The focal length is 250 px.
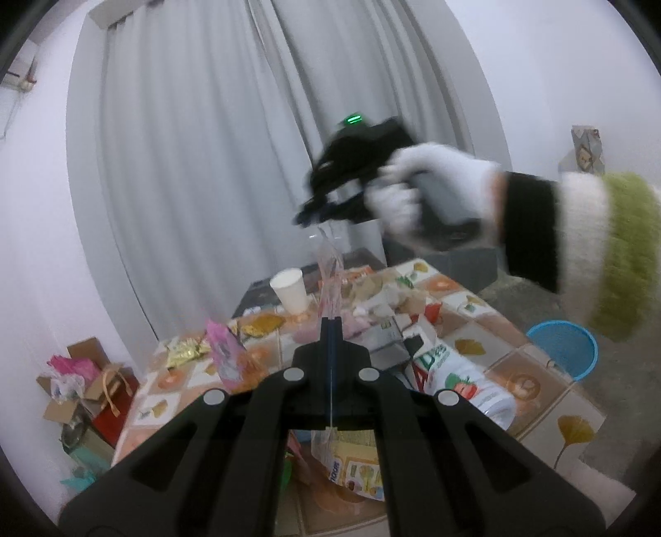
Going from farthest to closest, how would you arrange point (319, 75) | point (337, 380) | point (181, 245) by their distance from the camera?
point (181, 245) → point (319, 75) → point (337, 380)

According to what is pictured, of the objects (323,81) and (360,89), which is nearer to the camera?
(323,81)

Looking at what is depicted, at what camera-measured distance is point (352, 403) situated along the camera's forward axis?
7.1cm

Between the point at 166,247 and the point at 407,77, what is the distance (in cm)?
162.3

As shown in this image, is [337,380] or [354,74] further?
[354,74]

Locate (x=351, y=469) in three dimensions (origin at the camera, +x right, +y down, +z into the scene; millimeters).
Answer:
(16, 173, 161)

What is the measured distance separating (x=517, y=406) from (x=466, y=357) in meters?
0.11

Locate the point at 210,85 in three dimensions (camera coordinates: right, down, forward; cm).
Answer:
(-61.4, -89.8, 94.5)

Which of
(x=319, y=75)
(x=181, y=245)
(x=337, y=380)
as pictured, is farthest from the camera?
(x=181, y=245)

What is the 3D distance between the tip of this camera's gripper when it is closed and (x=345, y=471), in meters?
0.15

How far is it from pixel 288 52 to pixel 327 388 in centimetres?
136.3

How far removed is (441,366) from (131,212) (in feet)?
4.65

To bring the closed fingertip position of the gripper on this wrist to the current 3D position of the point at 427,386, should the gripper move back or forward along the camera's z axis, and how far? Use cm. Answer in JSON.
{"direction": "forward", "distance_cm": 7.8}

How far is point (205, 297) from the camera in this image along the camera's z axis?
1.17 meters

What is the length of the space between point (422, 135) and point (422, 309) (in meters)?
1.29

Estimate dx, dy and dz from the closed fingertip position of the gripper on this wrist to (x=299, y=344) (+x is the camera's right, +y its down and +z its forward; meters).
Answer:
(-0.059, 0.112, 0.313)

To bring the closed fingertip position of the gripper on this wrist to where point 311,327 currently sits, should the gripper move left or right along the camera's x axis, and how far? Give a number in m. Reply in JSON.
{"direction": "left", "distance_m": 0.040}

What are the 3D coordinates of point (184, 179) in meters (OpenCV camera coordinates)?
(-0.712, -0.403, 1.033)

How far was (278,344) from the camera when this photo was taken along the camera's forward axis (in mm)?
461

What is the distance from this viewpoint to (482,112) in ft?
3.37

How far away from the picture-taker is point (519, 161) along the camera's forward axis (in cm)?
100.4

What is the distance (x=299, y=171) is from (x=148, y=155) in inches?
31.61

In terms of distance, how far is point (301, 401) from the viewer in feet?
0.24

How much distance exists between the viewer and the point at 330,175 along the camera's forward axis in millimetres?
262

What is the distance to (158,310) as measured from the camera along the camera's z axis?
1117 mm

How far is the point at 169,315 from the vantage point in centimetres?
113.8
